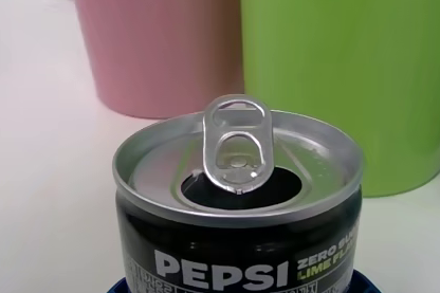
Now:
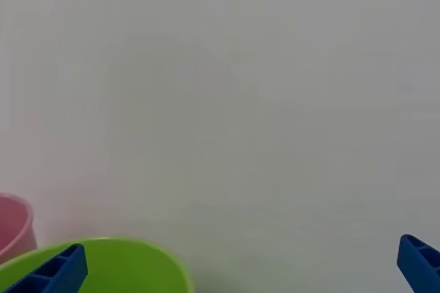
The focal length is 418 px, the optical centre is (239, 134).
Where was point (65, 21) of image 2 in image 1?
out of view
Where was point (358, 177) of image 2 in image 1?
out of view
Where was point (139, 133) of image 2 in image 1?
out of view
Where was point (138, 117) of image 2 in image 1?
out of view
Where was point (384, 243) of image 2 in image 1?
out of view
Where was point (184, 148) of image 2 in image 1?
out of view
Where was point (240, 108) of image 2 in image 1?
out of view
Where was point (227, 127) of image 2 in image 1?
out of view
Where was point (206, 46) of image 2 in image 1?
out of view
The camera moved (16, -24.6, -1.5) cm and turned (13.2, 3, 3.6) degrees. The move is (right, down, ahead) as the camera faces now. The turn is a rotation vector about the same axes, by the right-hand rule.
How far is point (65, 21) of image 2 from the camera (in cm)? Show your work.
Match in image 1: out of view, so can't triangulate
Depth by eye ≈ 37.3 cm
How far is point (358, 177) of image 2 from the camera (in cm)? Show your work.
Match in image 1: out of view, so can't triangulate
Depth by eye ≈ 29.6 cm
